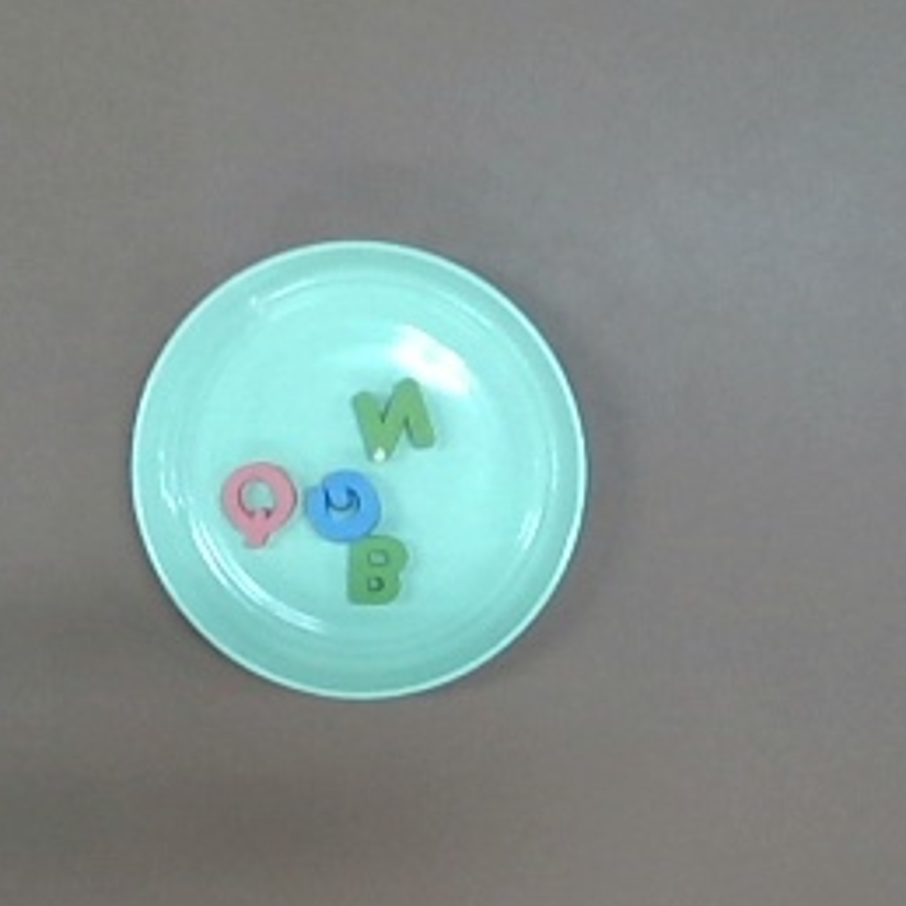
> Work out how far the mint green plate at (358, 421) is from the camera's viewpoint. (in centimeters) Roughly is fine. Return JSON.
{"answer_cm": 61}
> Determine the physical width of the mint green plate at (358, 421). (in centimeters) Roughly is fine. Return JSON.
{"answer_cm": 20}
